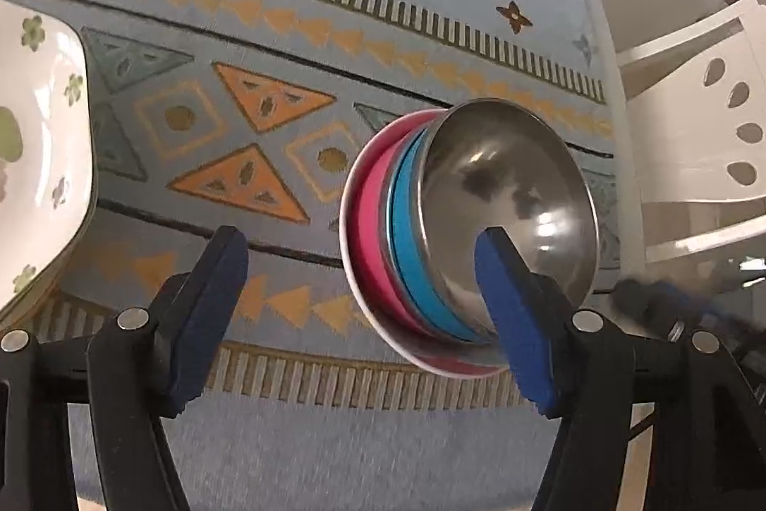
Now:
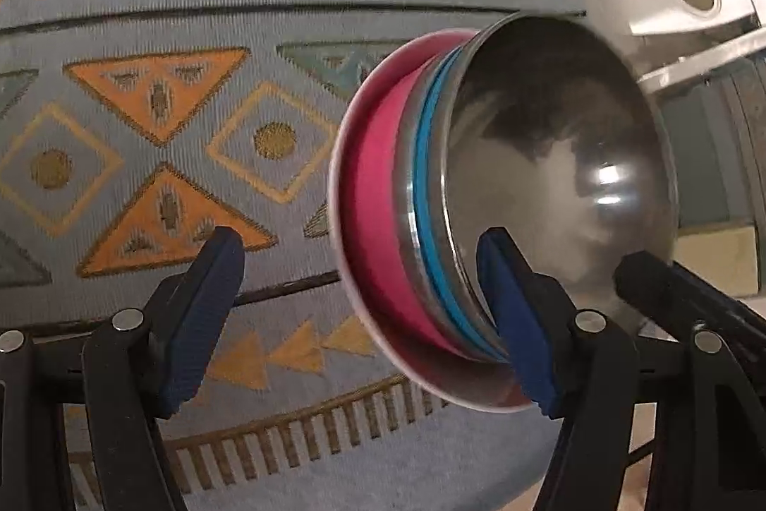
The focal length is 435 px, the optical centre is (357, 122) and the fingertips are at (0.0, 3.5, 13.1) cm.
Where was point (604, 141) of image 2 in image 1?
[547, 203]
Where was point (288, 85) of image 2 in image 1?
[354, 129]
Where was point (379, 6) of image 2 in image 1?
[436, 101]
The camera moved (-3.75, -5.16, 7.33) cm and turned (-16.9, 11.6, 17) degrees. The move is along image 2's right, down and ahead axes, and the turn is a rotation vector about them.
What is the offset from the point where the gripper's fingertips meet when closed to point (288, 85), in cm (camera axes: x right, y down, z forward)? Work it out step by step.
In image 1: (354, 129)
Lens distortion: small
With the camera's turn undone = (354, 129) rotated by (16.9, -11.6, -17) degrees = (246, 12)
Disparity in y = 12 - 85 = -73 px
Pixels from centre = 12 - 122 = -110 px
Depth = (focal length * move down - pixels from centre * move ahead) / disparity = (435 * (-5.16) - (-110) * 7.33) / (-73) = (-2244.6 - (-806.3)) / (-73) = -1438.3 / (-73) = 19.7 cm
Right of the camera = (x - centre x) * depth / focal length = (288 - 357) * 19.7 / 435 = -3.1 cm
Down from the camera = (y - centre y) * depth / focal length = (85 - 122) * 19.7 / 435 = -1.7 cm
Offset = (right, down, depth) - fingertips = (-3.1, -1.7, 19.7) - (0.0, 3.5, 13.1) = (-3.1, -5.2, 6.6) cm
Is that point where the fingertips would close? no
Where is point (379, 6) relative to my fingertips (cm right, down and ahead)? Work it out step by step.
In image 1: (436, 101)
Lens distortion: small
With the camera's turn undone = (436, 101) rotated by (16.9, -11.6, -17) degrees = (320, -41)
Disparity in x = 320 - 379 = -59 px
Pixels from centre = 320 - 357 = -37 px
Depth = (focal length * move right - pixels from centre * move ahead) / disparity = (435 * (-3.75) - (-37) * 7.33) / (-59) = (-1631.25 - (-271.21)) / (-59) = -1360.04 / (-59) = 23.1 cm
Right of the camera = (x - centre x) * depth / focal length = (379 - 357) * 23.1 / 435 = 1.2 cm
Down from the camera = (y - centre y) * depth / focal length = (6 - 122) * 23.1 / 435 = -6.2 cm
Offset = (right, down, depth) - fingertips = (1.2, -6.2, 23.1) - (0.0, 3.5, 13.1) = (1.2, -9.7, 10.0) cm
Is that point where the fingertips would close? no
